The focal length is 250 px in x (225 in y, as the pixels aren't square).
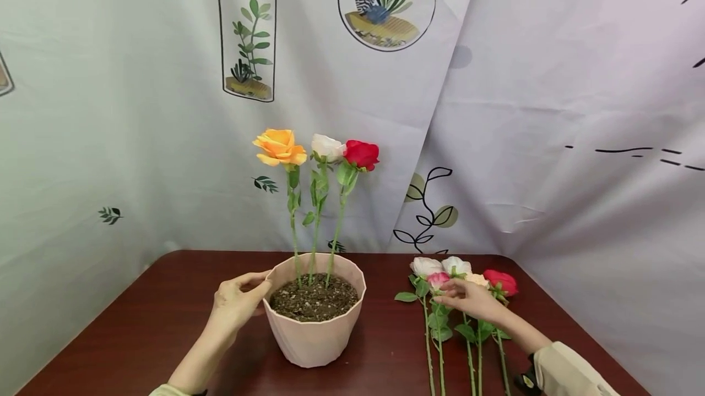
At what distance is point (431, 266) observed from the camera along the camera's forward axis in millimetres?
636

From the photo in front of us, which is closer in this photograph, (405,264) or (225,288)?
(225,288)

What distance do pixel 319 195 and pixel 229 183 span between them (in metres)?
0.26

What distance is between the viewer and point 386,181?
23.47 inches

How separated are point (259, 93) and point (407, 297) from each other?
1.932 feet

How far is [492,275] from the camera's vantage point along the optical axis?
61.7 centimetres

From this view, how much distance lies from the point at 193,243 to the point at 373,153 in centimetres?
53.5

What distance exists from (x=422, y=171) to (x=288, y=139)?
360 mm

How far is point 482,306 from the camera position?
0.42 metres

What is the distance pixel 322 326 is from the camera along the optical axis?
0.35 meters

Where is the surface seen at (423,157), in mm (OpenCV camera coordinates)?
(164, -114, 631)

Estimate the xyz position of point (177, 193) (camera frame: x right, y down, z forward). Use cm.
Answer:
(-43.7, -1.5, 61.3)

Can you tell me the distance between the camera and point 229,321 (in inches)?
13.06

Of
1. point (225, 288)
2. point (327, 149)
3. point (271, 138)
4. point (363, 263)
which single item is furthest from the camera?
point (363, 263)

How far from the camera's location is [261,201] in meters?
0.63

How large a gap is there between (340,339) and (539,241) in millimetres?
547

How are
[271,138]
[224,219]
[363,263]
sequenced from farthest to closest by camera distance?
1. [363,263]
2. [224,219]
3. [271,138]

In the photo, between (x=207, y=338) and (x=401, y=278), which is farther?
(x=401, y=278)

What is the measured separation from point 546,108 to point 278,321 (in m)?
0.66

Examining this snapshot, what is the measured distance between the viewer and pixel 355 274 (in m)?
0.47

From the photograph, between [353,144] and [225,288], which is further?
[353,144]

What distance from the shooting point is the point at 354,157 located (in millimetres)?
479

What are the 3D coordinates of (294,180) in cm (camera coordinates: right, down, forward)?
(-11.5, -3.6, 45.8)
